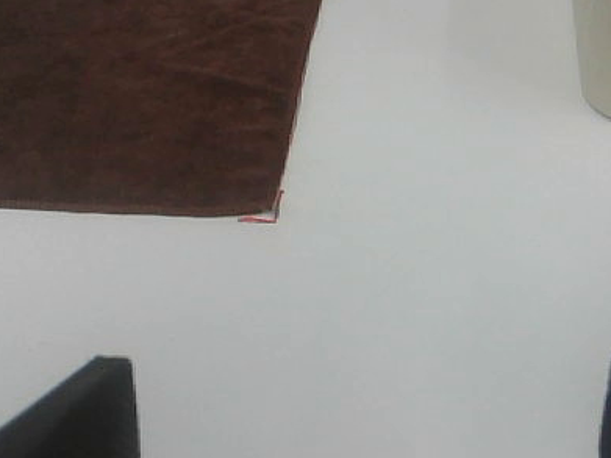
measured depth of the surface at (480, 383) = 14.7 inches
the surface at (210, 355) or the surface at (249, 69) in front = the surface at (210, 355)
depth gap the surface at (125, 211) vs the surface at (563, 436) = 3.9 inches
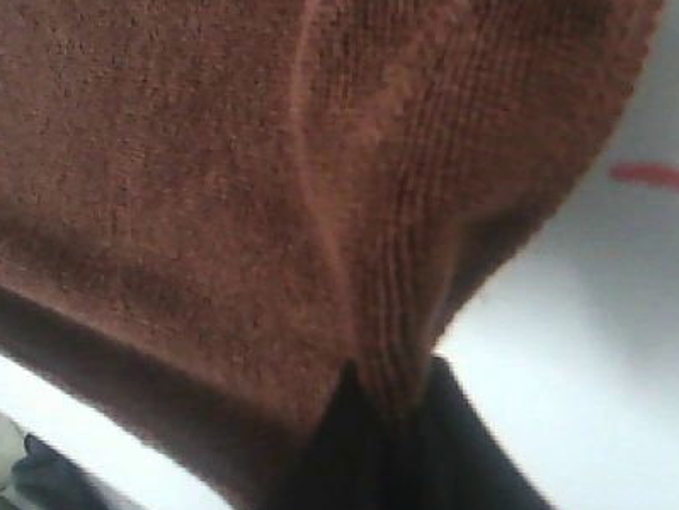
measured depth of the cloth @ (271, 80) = 6.3 inches
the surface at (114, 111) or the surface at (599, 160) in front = the surface at (599, 160)
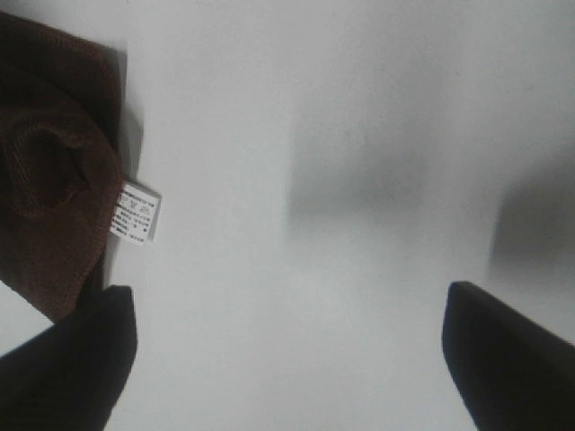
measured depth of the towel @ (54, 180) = 8.5 inches
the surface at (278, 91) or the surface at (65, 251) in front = the surface at (278, 91)
